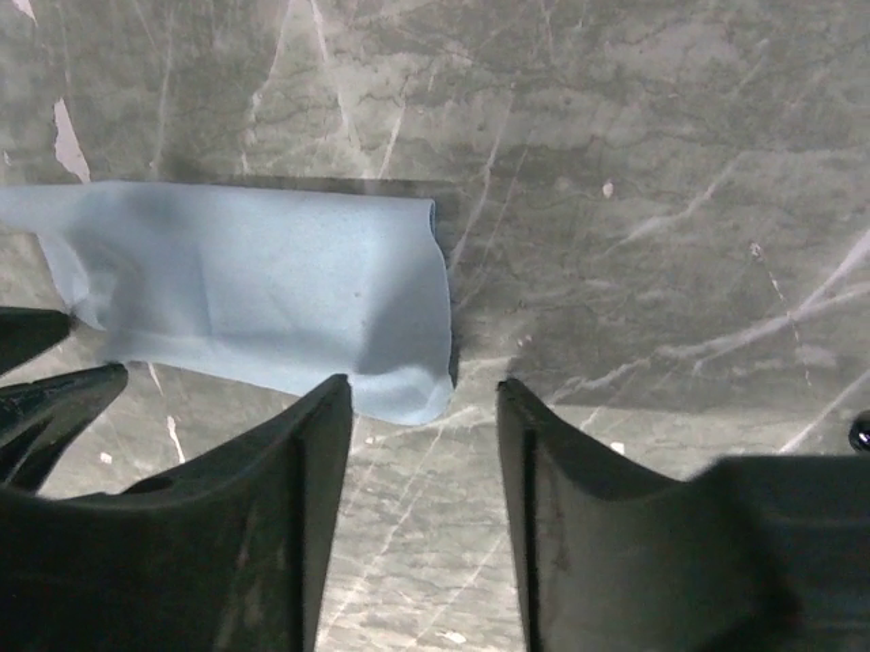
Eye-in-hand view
the light-blue soft cloth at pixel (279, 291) z-depth: 15.3 cm.
L/R of the light-blue soft cloth w.r.t. gripper: Left.
